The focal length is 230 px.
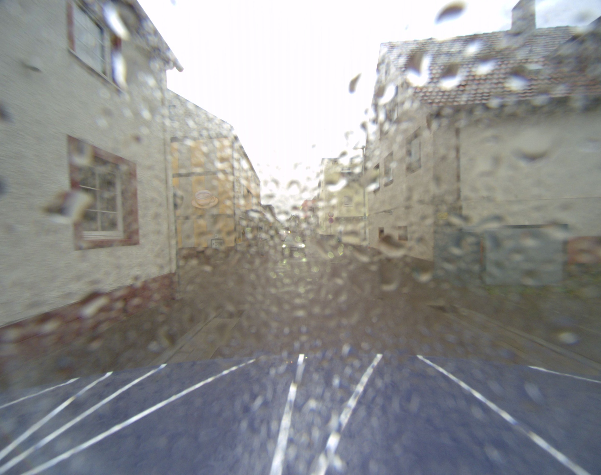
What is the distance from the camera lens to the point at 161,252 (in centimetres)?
539

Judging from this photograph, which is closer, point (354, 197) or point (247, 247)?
point (247, 247)

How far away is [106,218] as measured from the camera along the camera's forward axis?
437 cm

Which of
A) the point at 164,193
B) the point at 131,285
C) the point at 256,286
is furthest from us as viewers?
the point at 256,286

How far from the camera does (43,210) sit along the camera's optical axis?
295cm

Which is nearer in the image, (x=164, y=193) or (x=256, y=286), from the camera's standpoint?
(x=164, y=193)

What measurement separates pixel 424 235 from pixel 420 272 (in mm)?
1301

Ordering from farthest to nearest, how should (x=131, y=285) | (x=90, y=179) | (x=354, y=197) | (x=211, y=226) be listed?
(x=354, y=197), (x=211, y=226), (x=131, y=285), (x=90, y=179)

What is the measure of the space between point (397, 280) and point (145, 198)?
24.5 ft

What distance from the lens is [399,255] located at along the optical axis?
960 centimetres

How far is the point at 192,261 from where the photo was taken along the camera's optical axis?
59.2ft

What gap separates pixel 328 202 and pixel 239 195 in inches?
630

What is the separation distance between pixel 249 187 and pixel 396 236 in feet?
64.5

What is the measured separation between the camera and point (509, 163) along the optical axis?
672 cm

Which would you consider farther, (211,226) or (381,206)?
(211,226)

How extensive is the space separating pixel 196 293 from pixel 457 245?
7.73 m

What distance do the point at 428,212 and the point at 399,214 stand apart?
2196 mm

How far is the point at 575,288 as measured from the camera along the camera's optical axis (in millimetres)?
5751

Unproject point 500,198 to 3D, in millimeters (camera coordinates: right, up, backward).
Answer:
(5861, 1149, -6711)

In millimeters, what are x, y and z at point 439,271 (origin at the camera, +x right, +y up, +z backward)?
(4058, -980, -6657)

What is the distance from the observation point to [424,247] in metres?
7.58

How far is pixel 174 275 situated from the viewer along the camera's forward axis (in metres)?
5.97

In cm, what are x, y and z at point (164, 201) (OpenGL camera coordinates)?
(-325, 86, -552)
